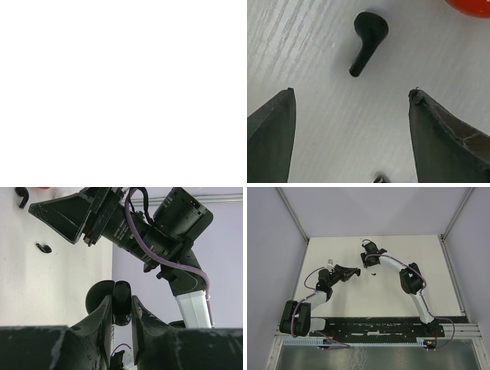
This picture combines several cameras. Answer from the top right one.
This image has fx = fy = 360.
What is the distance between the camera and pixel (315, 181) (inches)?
8.1 inches

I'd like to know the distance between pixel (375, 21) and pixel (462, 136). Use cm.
8.2 centimeters

